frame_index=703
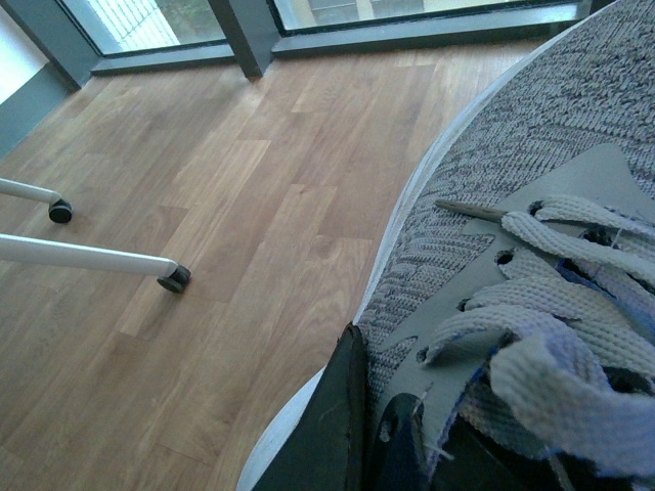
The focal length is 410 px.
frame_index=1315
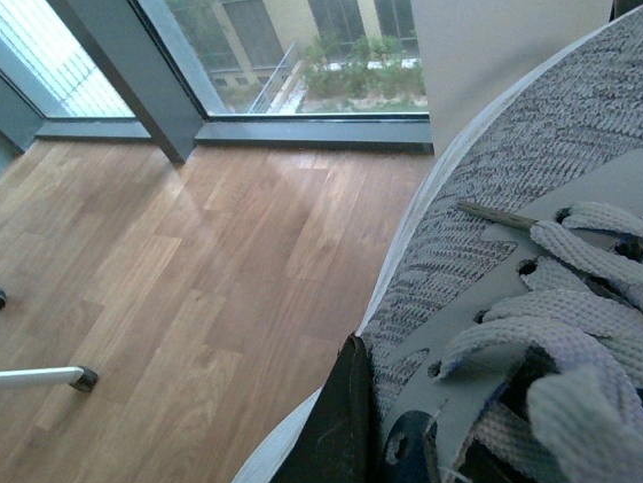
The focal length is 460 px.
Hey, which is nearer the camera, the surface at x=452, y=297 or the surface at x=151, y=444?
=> The surface at x=452, y=297.
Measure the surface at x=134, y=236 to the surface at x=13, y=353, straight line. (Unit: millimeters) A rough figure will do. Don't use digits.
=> Four hundred seven millimetres.
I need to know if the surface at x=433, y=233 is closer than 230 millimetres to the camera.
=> Yes.
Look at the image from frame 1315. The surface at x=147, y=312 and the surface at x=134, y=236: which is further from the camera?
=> The surface at x=134, y=236.
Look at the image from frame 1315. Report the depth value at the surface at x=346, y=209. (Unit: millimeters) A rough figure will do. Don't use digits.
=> One thousand eighty-one millimetres.
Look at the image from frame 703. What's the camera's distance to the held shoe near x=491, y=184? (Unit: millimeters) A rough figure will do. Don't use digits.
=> Ninety-eight millimetres.
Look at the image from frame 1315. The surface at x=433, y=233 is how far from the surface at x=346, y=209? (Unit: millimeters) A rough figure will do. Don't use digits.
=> Nine hundred eighty millimetres.
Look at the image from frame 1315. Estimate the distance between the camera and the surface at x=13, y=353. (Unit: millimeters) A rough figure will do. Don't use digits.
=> One thousand one hundred nineteen millimetres.
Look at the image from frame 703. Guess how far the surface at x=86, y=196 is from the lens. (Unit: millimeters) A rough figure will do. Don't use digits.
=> One thousand one hundred eight millimetres.
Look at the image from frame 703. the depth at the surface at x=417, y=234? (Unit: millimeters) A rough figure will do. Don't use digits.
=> One hundred four millimetres.
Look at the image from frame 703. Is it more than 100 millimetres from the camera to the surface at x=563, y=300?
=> No.
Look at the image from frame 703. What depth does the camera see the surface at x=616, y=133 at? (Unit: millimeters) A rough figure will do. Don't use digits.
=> Ninety millimetres.
